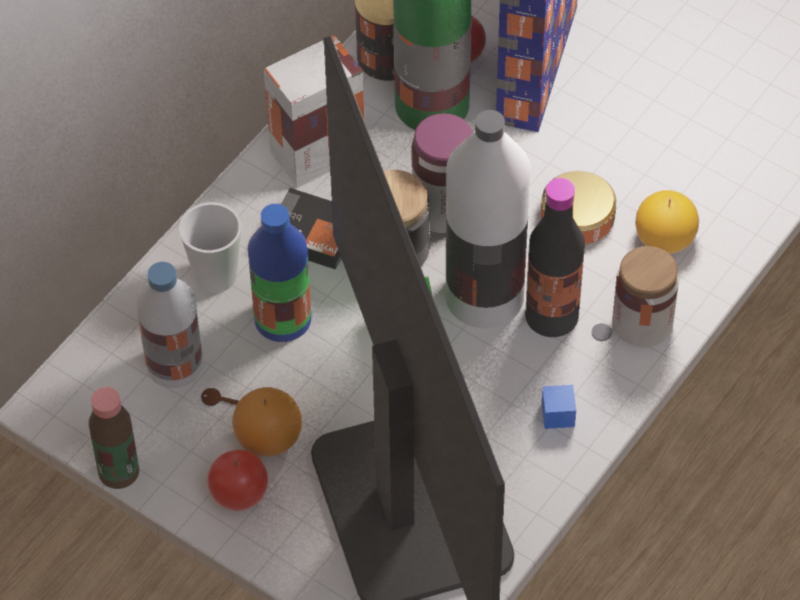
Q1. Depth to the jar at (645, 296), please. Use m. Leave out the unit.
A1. 2.85

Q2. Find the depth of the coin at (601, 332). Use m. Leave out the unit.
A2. 2.94

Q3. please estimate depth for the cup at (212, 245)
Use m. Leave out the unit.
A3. 2.99

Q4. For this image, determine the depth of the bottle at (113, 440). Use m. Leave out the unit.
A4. 2.76

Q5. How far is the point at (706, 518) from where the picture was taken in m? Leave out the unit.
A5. 3.60

